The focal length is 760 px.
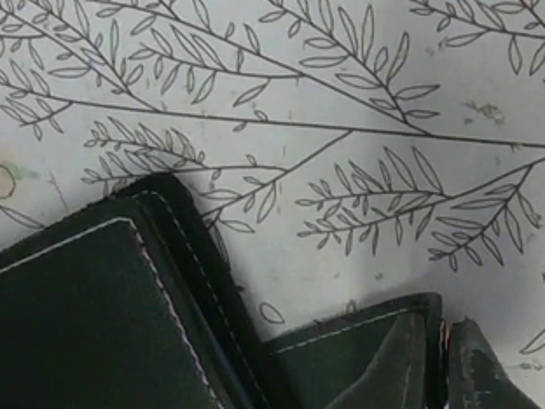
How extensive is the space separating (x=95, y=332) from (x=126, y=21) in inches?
2.46

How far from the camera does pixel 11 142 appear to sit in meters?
0.182

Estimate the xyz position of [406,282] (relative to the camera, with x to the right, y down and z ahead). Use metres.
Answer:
(0.027, 0.016, 0.149)

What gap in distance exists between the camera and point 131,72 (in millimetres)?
165

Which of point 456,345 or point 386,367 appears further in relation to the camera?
point 456,345

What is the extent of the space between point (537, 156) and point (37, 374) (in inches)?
4.47

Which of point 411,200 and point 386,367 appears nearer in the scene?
point 386,367

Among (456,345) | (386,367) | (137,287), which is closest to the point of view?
(386,367)

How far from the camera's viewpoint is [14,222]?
0.614ft

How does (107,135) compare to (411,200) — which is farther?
(107,135)

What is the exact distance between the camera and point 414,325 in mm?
137

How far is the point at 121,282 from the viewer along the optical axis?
0.511 ft

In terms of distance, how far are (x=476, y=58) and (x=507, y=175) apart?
0.87 inches

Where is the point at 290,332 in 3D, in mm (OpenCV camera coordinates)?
(4, 27, 163)

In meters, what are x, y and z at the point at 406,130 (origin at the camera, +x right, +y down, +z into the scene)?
(0.025, -0.014, 0.142)

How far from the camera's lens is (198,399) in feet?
0.511

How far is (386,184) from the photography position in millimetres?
146

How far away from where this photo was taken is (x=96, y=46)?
0.166 meters

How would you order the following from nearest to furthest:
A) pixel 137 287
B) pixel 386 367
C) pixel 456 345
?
1. pixel 386 367
2. pixel 456 345
3. pixel 137 287

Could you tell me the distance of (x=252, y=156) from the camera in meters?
0.157

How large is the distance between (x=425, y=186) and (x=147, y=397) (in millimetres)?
71

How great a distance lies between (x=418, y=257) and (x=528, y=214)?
2.4cm

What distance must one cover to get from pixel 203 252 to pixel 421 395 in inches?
2.53
